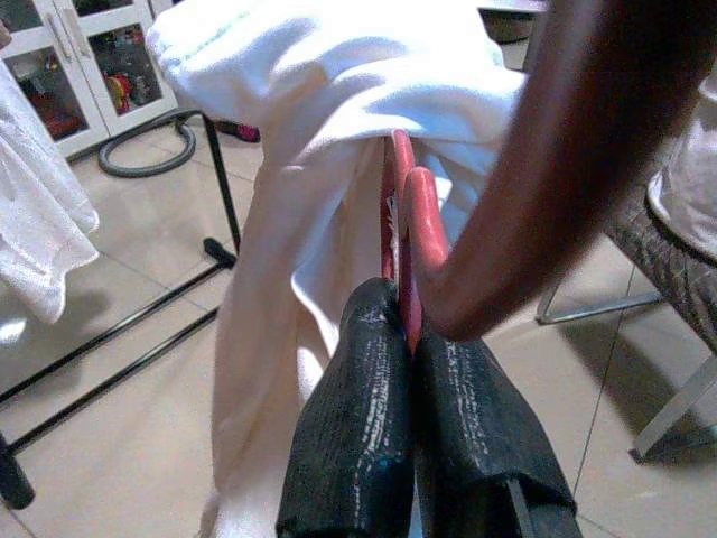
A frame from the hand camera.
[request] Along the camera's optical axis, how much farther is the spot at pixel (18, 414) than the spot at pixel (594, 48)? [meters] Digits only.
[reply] 0.859
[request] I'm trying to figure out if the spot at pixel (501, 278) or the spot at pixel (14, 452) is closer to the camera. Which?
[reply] spot at pixel (501, 278)
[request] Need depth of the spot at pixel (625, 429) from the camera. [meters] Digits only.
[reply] 0.924
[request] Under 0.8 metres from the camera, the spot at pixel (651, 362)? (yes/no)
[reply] No
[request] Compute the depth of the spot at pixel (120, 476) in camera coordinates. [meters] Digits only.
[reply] 0.832
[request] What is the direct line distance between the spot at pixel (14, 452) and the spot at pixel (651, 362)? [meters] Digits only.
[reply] 1.346
